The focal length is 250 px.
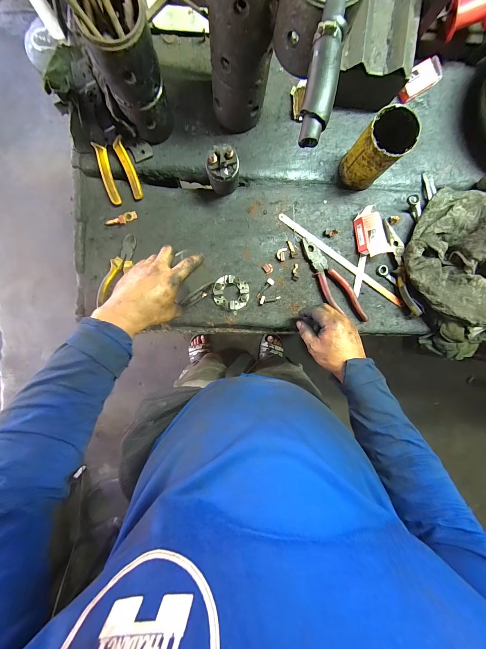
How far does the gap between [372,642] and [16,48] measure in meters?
2.356

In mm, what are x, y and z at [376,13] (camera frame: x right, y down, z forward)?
(209, -486, 385)

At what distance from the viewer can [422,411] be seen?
1607mm

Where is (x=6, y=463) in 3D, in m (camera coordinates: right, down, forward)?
(-0.226, 0.133, 0.240)

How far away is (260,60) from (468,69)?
442 millimetres

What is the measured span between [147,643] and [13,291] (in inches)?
62.54

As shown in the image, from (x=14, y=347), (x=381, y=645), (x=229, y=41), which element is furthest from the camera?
(x=14, y=347)

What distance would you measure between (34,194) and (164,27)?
1.307 meters

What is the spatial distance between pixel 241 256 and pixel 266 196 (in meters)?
0.125

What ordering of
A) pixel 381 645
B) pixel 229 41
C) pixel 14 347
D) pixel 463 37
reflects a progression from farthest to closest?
pixel 14 347
pixel 463 37
pixel 229 41
pixel 381 645

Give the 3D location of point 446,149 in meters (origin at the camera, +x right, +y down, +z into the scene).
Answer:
(0.399, -0.344, 0.483)

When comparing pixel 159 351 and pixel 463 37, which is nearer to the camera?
pixel 463 37

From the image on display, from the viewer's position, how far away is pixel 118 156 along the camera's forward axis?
0.450 m

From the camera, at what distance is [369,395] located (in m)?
0.369

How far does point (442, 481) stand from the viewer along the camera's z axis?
320mm

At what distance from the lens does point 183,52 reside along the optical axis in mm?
450

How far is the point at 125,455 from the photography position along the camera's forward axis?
38.0 cm

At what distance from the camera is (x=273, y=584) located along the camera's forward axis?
152mm

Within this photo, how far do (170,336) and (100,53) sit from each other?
43.35 inches

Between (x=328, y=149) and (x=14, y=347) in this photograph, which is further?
(x=14, y=347)

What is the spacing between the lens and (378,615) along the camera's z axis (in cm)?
14.6

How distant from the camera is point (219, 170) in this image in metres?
0.393

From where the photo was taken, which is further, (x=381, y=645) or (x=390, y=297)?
(x=390, y=297)
